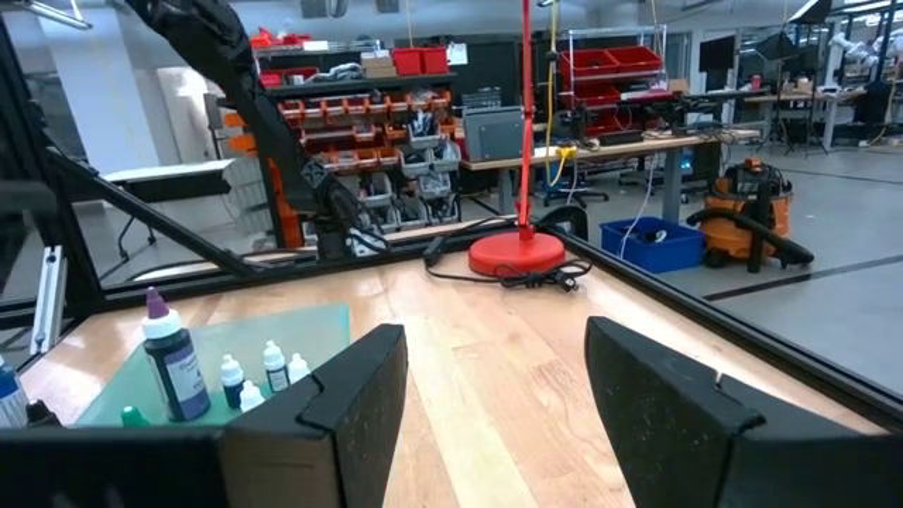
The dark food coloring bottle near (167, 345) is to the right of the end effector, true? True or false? False.
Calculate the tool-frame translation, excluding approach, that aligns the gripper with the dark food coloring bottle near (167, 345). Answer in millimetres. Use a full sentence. The alignment correction needed for the dark food coloring bottle near (167, 345) in gripper coordinates is 241 mm to the left and 138 mm down.
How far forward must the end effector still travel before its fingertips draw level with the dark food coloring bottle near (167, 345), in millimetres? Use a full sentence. Projected onto the approach axis, the distance from the fingertips to the dark food coloring bottle near (167, 345) comes to 219 mm.
